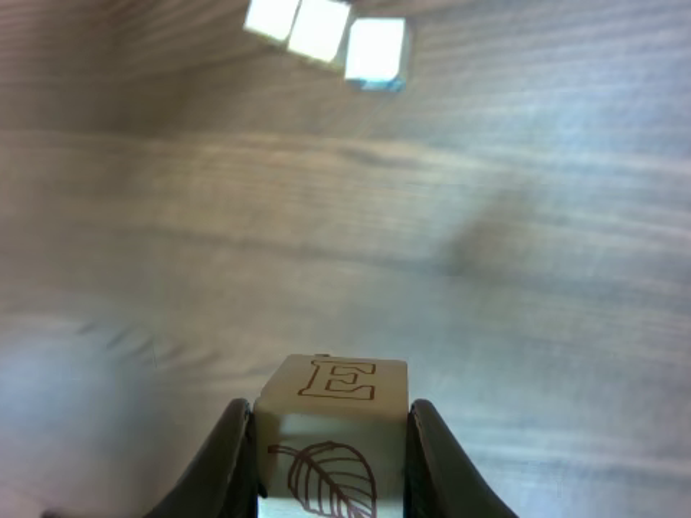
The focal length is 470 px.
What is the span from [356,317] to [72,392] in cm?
28.5

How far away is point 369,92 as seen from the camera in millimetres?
295

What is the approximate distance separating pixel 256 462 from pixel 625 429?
26.8 cm

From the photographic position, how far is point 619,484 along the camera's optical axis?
10.90 inches

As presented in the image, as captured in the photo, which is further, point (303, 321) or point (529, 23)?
point (303, 321)

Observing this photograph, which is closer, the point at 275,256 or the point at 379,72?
the point at 379,72

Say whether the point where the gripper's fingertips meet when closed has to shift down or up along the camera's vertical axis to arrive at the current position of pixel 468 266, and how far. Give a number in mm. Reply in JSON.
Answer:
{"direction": "up", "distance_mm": 30}

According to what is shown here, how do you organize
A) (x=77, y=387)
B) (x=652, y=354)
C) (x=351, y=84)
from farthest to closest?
(x=77, y=387) → (x=351, y=84) → (x=652, y=354)

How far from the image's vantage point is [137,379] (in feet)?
1.274

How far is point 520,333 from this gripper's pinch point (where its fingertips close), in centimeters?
21.8

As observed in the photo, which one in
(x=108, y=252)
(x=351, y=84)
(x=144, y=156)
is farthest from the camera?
(x=108, y=252)

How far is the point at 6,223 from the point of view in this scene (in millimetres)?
416

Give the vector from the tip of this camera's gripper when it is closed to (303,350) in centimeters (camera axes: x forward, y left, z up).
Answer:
(23.9, 2.8, -3.1)

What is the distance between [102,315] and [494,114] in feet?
1.128

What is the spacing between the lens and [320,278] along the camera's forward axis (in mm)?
322

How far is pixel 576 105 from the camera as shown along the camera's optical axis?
0.260 meters

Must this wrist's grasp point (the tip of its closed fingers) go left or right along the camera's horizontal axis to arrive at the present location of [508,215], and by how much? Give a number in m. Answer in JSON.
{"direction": "right", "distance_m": 0.099}

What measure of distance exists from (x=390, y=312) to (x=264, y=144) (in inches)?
5.69

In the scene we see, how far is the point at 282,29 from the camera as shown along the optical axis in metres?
0.277

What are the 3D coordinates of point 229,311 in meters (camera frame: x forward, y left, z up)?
(0.350, 0.087, -0.039)

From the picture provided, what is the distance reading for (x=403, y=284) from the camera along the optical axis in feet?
0.997

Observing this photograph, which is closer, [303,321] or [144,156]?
[303,321]

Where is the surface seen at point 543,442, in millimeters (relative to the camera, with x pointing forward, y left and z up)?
(288, -121, -112)

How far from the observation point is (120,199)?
0.370m

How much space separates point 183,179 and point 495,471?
0.974 feet

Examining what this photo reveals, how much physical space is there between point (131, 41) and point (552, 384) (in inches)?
14.99

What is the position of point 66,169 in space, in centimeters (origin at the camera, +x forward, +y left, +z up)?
(38.5, 23.5, 7.6)
